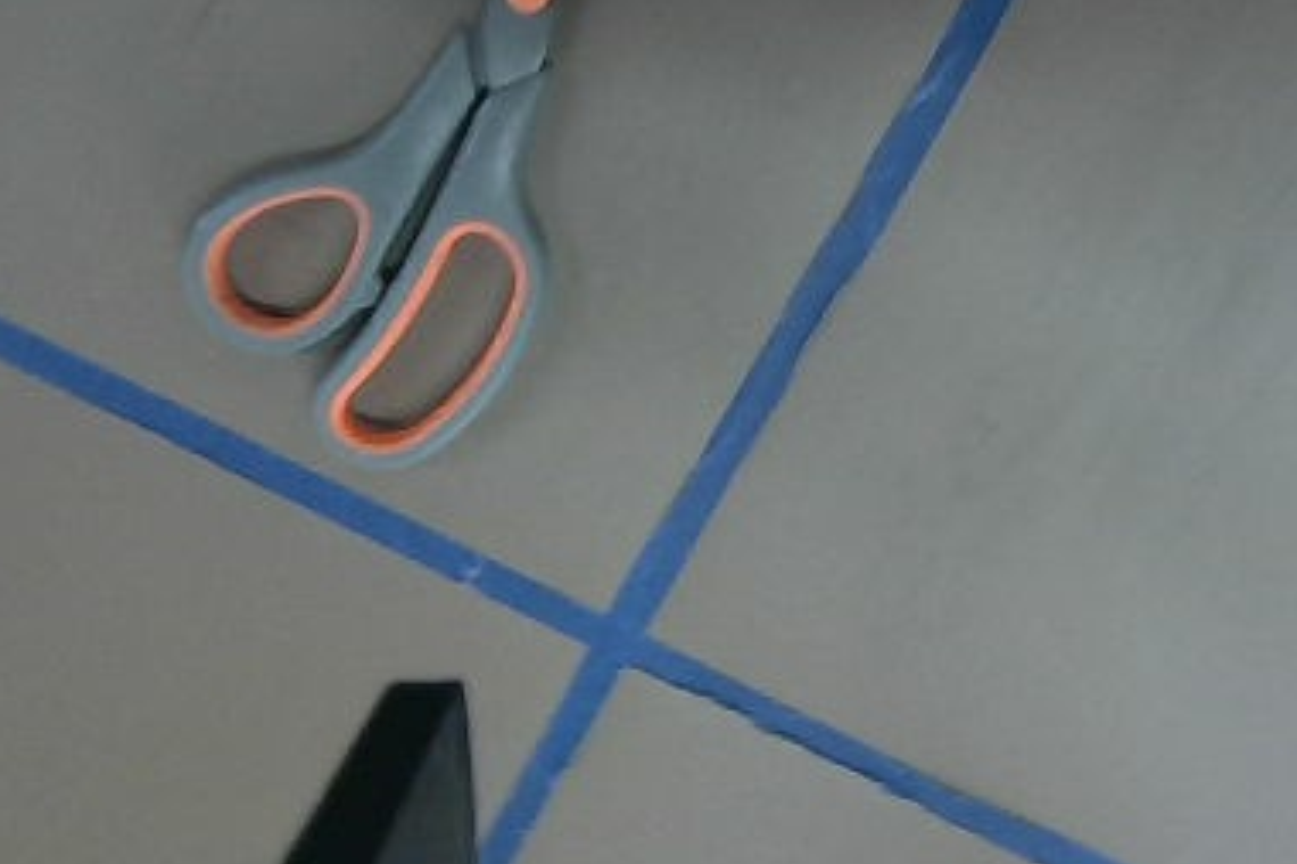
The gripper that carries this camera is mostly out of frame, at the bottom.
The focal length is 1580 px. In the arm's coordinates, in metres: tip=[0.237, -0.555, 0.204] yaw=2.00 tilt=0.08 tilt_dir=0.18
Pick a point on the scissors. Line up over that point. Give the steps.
Scissors: at (404, 210)
Spot straight below the gripper: (889, 358)
Offset right in the picture ≈ -0.108 m
Offset up in the picture ≈ 0.036 m
Picture right, in the arm's axes = (cos(yaw), sin(yaw)) = (cos(2.00), sin(2.00)) = (-0.416, 0.909)
Picture up, in the arm's axes = (-sin(yaw), cos(yaw)) = (-0.909, -0.416)
Move = offset right × picture right + offset up × picture up = -0.108 × (-0.416, 0.909) + 0.036 × (-0.909, -0.416) = (0.012, -0.113) m
New position = tip + move = (0.237, -0.555) + (0.012, -0.113) = (0.249, -0.668) m
Length of the move = √(0.012² + (-0.113)²) = 0.114 m
Lined up before the move (within 0.02 m)? 0.114 ≥ 0.02, so no
